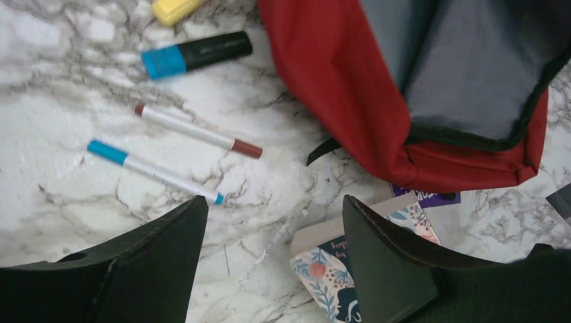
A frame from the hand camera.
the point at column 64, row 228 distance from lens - 23.8 cm
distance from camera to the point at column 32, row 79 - 23.5 cm
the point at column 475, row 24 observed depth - 30.2 cm
